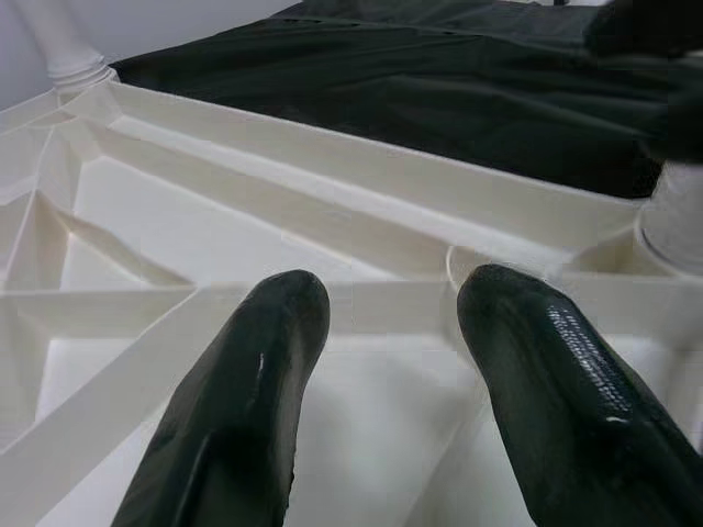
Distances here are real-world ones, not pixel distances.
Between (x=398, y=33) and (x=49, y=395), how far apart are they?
1.380 feet

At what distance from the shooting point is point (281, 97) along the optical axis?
34.0cm

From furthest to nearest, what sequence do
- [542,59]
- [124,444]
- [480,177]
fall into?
[542,59] → [480,177] → [124,444]

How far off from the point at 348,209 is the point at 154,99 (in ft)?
0.67

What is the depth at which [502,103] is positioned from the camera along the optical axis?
1.000ft

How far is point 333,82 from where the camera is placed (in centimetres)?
35.5

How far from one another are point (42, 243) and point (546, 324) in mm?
239

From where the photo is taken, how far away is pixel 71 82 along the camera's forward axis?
1.179 feet

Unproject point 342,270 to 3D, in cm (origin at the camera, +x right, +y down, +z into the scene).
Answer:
(-0.6, 0.5, 19.5)

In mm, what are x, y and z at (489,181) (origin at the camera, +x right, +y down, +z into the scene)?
(57, -33, 192)

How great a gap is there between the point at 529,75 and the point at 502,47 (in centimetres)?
6.3

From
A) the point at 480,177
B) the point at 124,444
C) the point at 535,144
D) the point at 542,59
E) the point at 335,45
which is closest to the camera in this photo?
the point at 124,444

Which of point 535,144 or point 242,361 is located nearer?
point 242,361

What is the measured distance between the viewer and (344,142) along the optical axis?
0.23 m

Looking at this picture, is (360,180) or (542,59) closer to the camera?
(360,180)

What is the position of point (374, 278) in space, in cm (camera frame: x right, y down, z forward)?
(0.7, 0.9, 18.9)

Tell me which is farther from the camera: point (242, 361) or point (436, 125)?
point (436, 125)

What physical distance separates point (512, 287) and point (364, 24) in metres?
0.47

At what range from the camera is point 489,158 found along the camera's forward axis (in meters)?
0.25

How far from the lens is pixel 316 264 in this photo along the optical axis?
0.20 meters

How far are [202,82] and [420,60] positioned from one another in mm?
190

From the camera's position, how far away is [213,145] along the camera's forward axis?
29.3 cm

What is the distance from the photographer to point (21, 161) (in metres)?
0.30
